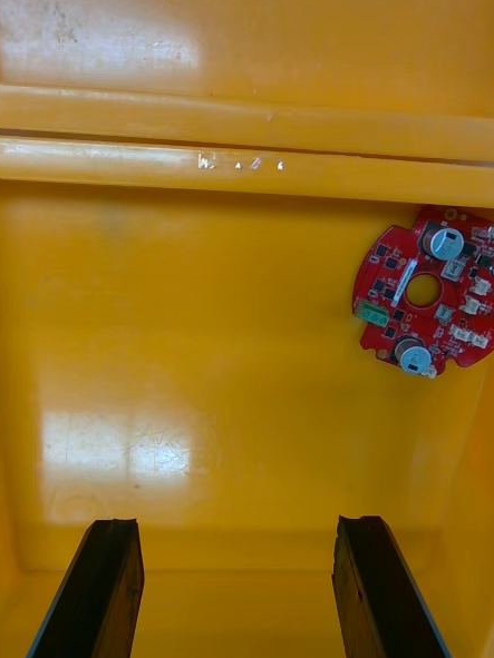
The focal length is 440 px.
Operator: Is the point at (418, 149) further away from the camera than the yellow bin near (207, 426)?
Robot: no
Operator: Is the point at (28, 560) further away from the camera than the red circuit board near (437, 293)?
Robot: yes
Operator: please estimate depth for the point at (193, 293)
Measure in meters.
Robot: 0.244 meters from the camera.
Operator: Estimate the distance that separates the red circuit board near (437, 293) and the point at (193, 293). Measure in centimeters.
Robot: Around 13.7 centimeters, point to point.
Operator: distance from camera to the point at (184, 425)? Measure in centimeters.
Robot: It's about 27.4 centimeters away.
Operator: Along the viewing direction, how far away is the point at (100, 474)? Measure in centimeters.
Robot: Depth: 28.5 centimeters.
